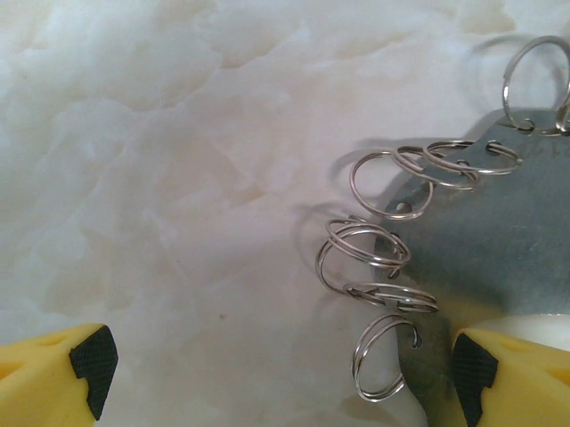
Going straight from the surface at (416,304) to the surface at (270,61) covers 8.6 cm.
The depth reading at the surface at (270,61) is 11.2 cm.
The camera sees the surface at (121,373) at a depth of 11.3 cm.
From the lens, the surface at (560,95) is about 9.5 cm away.
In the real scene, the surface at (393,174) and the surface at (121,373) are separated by 10.6 cm, point to point.
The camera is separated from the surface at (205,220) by 11.2 cm.
